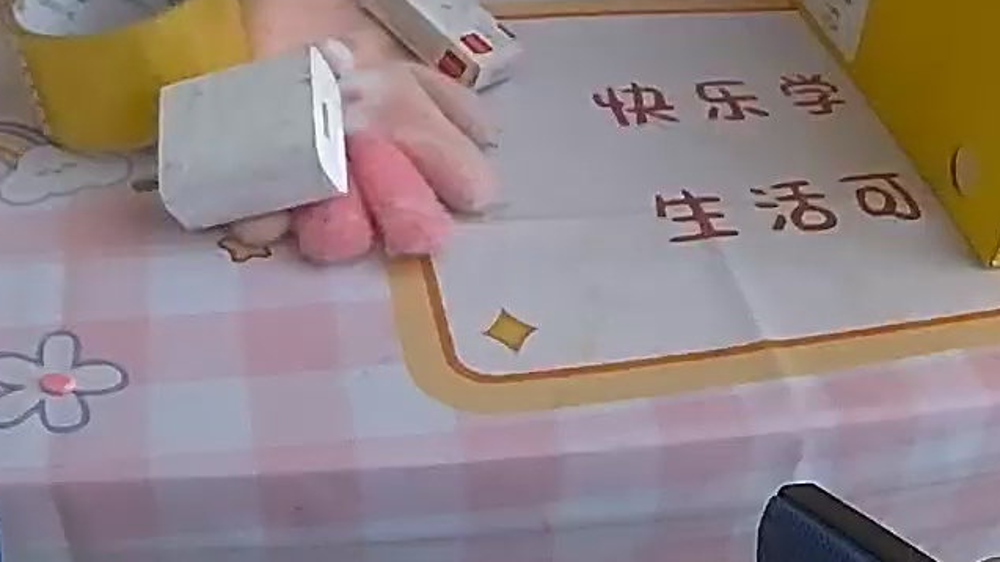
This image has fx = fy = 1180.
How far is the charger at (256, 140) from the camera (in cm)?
34.9
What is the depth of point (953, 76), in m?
0.357
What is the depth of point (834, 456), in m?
0.299
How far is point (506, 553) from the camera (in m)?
0.304
